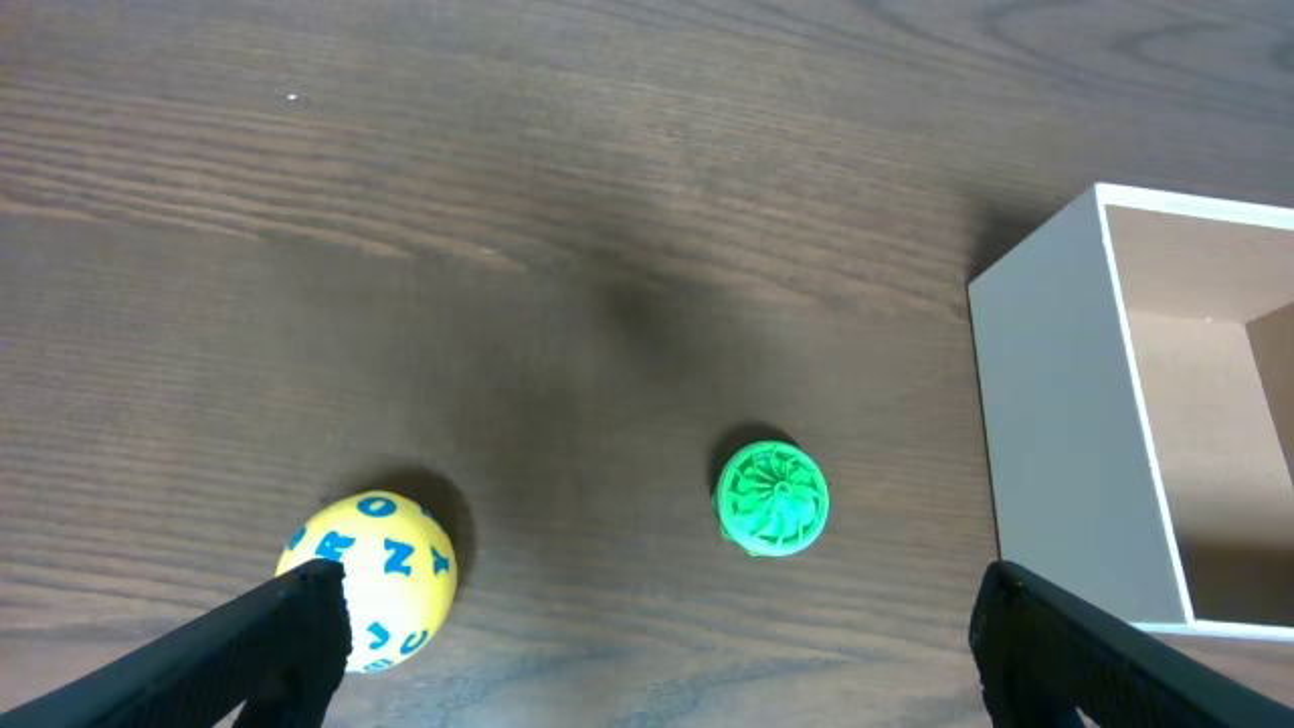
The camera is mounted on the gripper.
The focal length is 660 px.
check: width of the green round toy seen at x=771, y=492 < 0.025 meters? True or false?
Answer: false
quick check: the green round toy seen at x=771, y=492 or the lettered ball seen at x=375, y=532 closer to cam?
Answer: The lettered ball, by the look of it.
